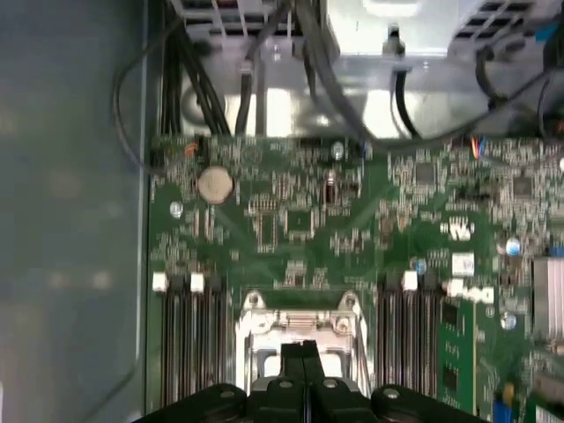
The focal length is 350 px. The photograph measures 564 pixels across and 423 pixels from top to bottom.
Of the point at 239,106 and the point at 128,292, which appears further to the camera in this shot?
the point at 239,106

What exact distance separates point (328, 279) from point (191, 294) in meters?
0.08

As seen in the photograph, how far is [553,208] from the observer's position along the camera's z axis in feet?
0.67

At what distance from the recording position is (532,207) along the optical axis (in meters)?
0.20

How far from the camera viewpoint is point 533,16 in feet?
0.62

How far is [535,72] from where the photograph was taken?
222 mm

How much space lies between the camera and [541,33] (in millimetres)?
197

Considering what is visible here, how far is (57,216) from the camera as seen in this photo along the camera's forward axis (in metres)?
0.12

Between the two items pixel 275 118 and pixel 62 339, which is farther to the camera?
pixel 275 118

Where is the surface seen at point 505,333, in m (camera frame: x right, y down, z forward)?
(0.131, 0.069, 0.202)

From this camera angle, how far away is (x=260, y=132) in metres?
0.22

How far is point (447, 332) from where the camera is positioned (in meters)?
0.19

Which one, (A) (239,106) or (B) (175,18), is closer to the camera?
(B) (175,18)

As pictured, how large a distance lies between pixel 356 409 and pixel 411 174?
149mm

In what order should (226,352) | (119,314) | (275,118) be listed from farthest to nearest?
(275,118) → (226,352) → (119,314)

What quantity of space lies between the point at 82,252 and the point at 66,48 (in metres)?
0.08

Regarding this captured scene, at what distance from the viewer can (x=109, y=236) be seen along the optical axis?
164mm

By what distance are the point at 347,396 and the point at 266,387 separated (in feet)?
0.08

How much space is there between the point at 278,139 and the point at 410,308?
124mm

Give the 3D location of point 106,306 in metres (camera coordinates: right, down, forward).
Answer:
(-0.081, 0.043, 0.162)

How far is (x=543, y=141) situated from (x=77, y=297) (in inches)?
10.17

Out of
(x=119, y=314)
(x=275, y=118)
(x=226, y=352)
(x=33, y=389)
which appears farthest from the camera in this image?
(x=275, y=118)

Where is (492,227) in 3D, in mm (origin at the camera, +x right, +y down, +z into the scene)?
(125, 7, 204)
